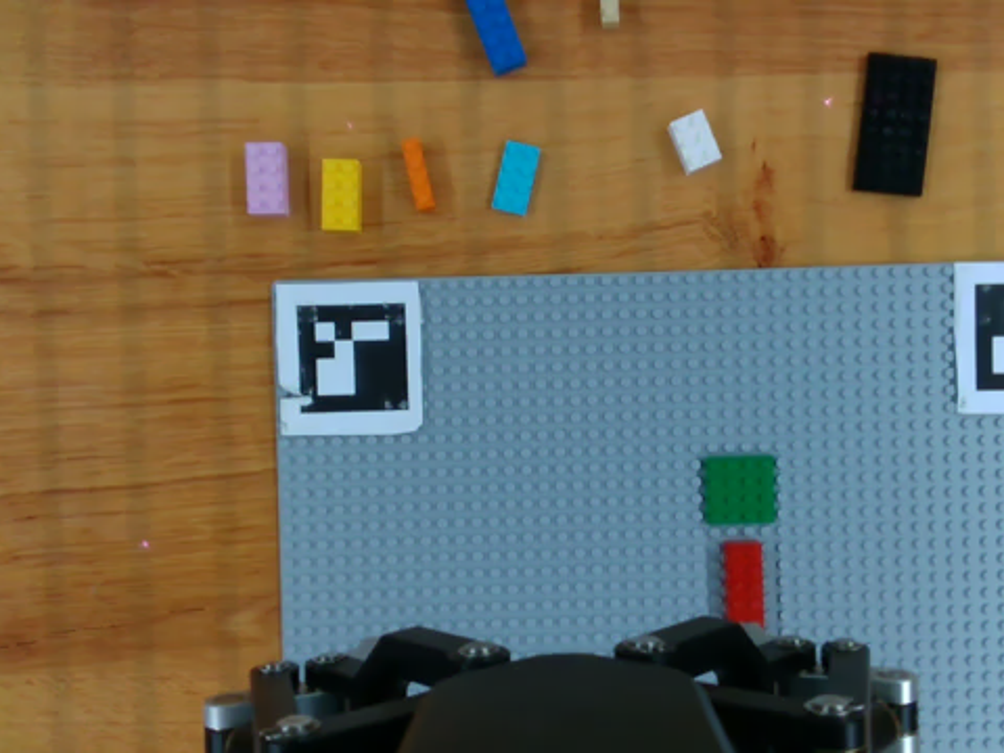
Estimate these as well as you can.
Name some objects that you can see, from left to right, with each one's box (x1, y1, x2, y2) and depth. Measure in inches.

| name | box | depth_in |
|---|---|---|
| pink lego brick | [245, 142, 289, 215] | 17.0 |
| black and white marker | [274, 282, 423, 435] | 17.3 |
| yellow lego brick | [320, 159, 362, 232] | 17.0 |
| orange lego brick | [402, 138, 435, 211] | 17.0 |
| blue lego brick | [492, 140, 540, 215] | 17.3 |
| white lego brick | [669, 111, 722, 174] | 17.2 |
| green lego brick | [701, 456, 778, 525] | 17.5 |
| red lego brick | [722, 542, 766, 628] | 17.4 |
| black lego brick | [853, 52, 937, 197] | 17.4 |

